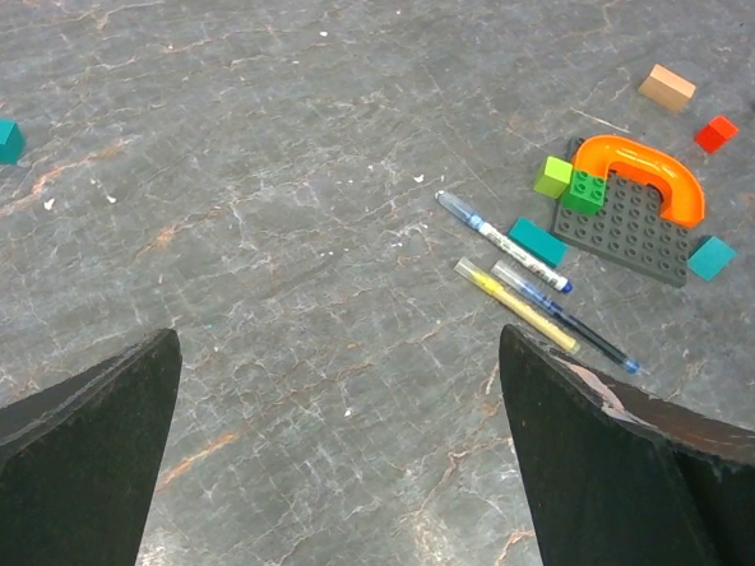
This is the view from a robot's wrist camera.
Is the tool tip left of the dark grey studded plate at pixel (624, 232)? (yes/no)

yes

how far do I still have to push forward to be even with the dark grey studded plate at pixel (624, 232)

26.4 centimetres

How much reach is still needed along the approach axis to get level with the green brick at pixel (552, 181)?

30.2 centimetres

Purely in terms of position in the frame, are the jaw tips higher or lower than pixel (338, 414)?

higher

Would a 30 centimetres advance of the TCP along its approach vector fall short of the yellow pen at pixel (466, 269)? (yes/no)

no

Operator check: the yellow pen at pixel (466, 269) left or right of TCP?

right

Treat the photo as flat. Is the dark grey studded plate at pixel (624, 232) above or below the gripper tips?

above

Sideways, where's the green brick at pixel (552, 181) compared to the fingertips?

right 19.4 centimetres

